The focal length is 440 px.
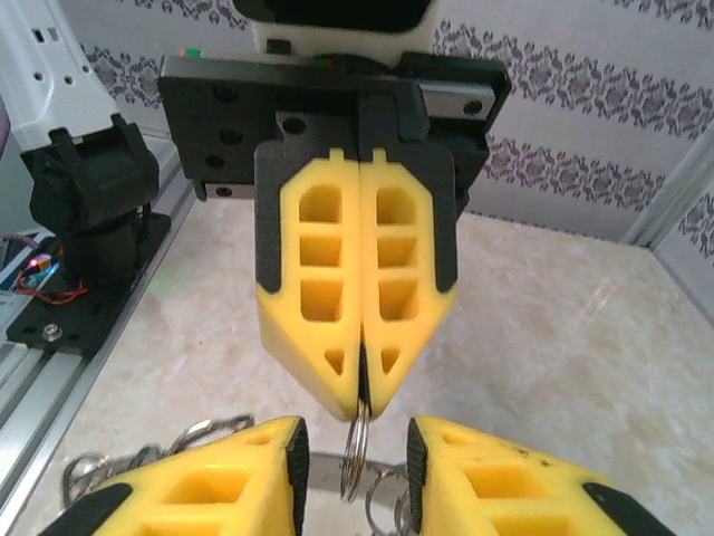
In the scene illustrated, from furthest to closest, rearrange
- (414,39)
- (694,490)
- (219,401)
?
(694,490) > (219,401) > (414,39)

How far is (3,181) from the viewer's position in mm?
491

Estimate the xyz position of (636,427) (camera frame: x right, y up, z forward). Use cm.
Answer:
(27.6, -15.2, 42.8)

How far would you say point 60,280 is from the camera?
15.76 inches

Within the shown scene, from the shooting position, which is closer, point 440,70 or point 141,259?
point 440,70

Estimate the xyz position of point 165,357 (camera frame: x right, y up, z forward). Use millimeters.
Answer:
(-164, -73, 374)

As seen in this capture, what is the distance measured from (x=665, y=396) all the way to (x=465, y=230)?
314 millimetres

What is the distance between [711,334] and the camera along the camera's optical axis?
0.576 m

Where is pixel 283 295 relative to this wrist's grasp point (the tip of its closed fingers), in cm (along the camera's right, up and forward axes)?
(-1.8, 3.0, 1.1)

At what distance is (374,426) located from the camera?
14.51 inches

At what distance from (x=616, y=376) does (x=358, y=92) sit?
48.4 cm

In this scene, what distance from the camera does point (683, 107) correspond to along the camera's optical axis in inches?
25.11

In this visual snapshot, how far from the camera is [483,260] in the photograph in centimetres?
59.3

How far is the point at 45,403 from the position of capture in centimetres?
32.4

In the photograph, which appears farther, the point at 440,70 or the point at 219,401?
the point at 219,401

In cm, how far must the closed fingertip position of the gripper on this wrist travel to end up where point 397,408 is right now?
30.7

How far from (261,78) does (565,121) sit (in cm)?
65.8

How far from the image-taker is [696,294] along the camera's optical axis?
0.670 metres

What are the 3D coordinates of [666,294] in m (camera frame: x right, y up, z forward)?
(0.449, -0.031, 0.630)

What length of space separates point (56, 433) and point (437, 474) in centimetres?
34.2

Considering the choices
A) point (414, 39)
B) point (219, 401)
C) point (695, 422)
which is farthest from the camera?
point (695, 422)

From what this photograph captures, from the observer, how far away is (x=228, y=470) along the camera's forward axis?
71 millimetres

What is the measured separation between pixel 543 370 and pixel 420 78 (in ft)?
1.324

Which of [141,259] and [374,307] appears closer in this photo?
[374,307]

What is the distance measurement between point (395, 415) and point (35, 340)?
30.4 cm

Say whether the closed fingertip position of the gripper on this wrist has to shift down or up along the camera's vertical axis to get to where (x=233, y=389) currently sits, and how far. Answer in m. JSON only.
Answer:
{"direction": "down", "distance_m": 0.062}

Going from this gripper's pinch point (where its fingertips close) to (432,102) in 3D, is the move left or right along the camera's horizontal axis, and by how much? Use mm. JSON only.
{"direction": "right", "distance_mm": 23}
